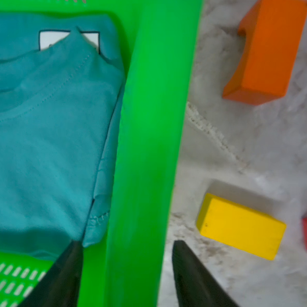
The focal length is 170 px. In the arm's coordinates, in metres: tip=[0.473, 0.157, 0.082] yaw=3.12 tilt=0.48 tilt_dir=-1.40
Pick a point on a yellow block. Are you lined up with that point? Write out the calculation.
Yellow block: pixel (239, 227)
Spot straight below the gripper: (137, 211)
Gap right in the picture ≈ 0.080 m
Gap up in the picture ≈ -0.004 m
Picture right, in the arm's axes = (cos(yaw), sin(yaw)) = (cos(3.12), sin(3.12)) = (-1.000, 0.022)
Picture up, in the arm's axes = (-sin(yaw), cos(yaw)) = (-0.022, -1.000)
Move = gap right × picture right + gap up × picture up = 0.080 × (-1.000, 0.022) + (-0.004) × (-0.022, -1.000) = (-0.080, 0.006) m
Target = tip + move = (0.473, 0.157) + (-0.080, 0.006) = (0.393, 0.163) m
Distance to move = √((-0.080)² + 0.006²) = 0.080 m
Lined up (within 0.02 m)? 0.080 ≥ 0.02, so no
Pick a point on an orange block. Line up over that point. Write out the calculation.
Orange block: pixel (266, 49)
Spot straight below the gripper: (137, 211)
Gap right in the picture ≈ 0.087 m
Gap up in the picture ≈ 0.113 m
Picture right, in the arm's axes = (cos(yaw), sin(yaw)) = (cos(3.12), sin(3.12)) = (-1.000, 0.022)
Picture up, in the arm's axes = (-sin(yaw), cos(yaw)) = (-0.022, -1.000)
Move = gap right × picture right + gap up × picture up = 0.087 × (-1.000, 0.022) + 0.113 × (-0.022, -1.000) = (-0.089, -0.111) m
Target = tip + move = (0.473, 0.157) + (-0.089, -0.111) = (0.384, 0.046) m
Distance to move = √((-0.089)² + (-0.111)²) = 0.142 m
Lined up to begin with (within 0.02 m)? 0.142 ≥ 0.02, so no
